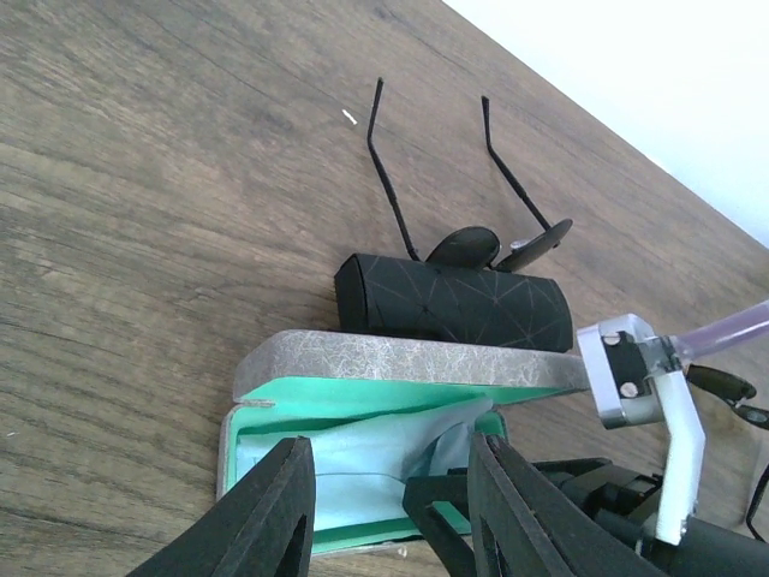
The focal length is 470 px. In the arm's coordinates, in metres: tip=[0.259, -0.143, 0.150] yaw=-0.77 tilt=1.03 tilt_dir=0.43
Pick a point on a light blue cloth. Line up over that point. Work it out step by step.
Light blue cloth: at (367, 457)
Going straight down, the gripper lands at: (224, 506)
Error right in the image: about 0.061 m
Error up in the image: about 0.023 m
Image right, in the arm's axes = (cos(yaw), sin(yaw)) = (cos(-0.77), sin(-0.77)) = (0.718, -0.696)
Image up, in the arm's axes = (-sin(yaw), cos(yaw)) = (0.696, 0.718)
Move = error right * image right + error up * image up = 0.061 * (0.718, -0.696) + 0.023 * (0.696, 0.718) = (0.060, -0.026) m
Target = tip + move = (0.259, -0.143) + (0.060, -0.026) = (0.319, -0.169) m
Length of the move = sqrt(0.060^2 + (-0.026)^2) = 0.065 m
Lined up already (within 0.02 m)? 0.065 >= 0.02, so no
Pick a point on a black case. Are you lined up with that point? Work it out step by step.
Black case: at (388, 297)
Going straight down, the gripper lands at: (224, 506)
Error right in the image: about 0.060 m
Error up in the image: about 0.100 m
Image right, in the arm's axes = (cos(yaw), sin(yaw)) = (cos(-0.77), sin(-0.77)) = (0.718, -0.696)
Image up, in the arm's axes = (-sin(yaw), cos(yaw)) = (0.696, 0.718)
Move = error right * image right + error up * image up = 0.060 * (0.718, -0.696) + 0.100 * (0.696, 0.718) = (0.113, 0.030) m
Target = tip + move = (0.259, -0.143) + (0.113, 0.030) = (0.372, -0.113) m
Length of the move = sqrt(0.113^2 + 0.030^2) = 0.117 m
Lined up (within 0.02 m)? 0.117 >= 0.02, so no
